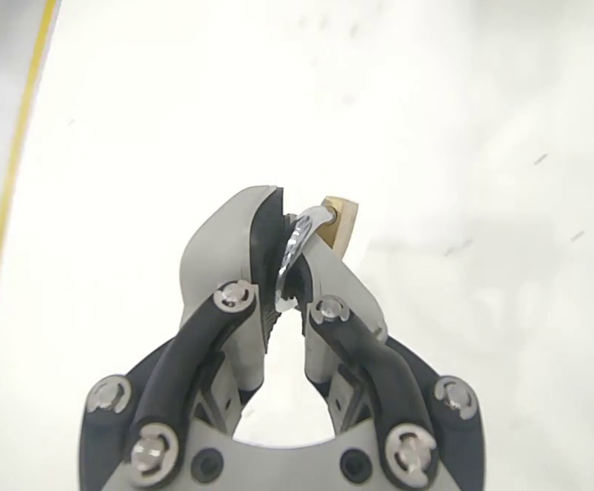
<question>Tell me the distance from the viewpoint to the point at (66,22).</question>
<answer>roughly 14.3 inches</answer>
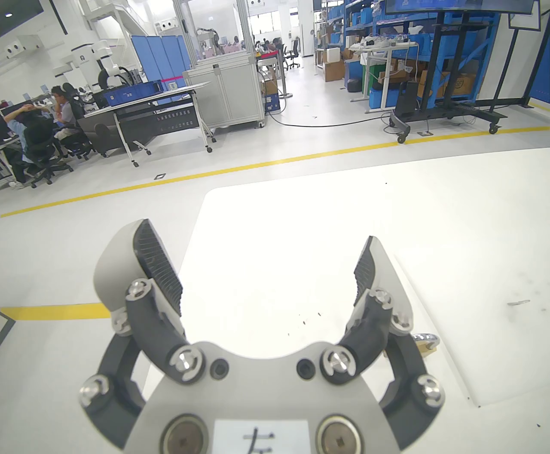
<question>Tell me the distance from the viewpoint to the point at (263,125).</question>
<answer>roughly 121.9 inches</answer>
